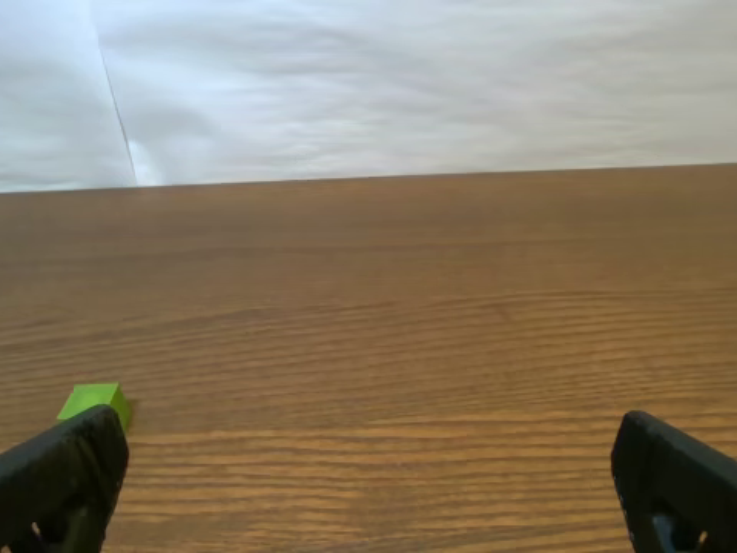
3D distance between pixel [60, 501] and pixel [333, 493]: 212 millimetres.
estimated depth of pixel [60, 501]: 79 millimetres.
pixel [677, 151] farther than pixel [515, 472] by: 360 millimetres.
